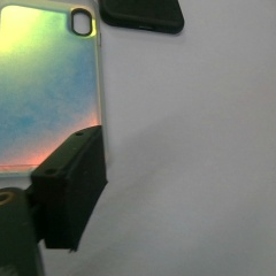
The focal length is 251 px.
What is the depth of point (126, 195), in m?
0.15
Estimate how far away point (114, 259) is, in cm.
13.5
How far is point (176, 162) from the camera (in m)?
0.17
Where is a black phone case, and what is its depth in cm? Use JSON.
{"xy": [142, 14], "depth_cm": 21.7}
